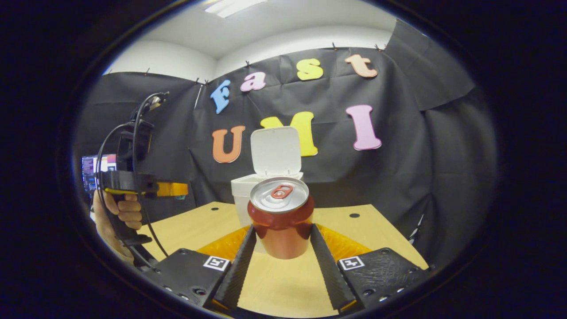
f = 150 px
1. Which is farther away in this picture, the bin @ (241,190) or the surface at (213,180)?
The surface at (213,180).
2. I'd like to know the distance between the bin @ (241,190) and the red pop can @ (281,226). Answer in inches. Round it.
Approx. 12 inches.
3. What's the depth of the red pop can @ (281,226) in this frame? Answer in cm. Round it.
Approx. 10 centimeters.
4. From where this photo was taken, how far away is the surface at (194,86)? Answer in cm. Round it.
Approx. 100 centimeters.
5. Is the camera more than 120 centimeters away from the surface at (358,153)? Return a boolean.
False
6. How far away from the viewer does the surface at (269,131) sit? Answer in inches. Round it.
Approx. 21 inches.
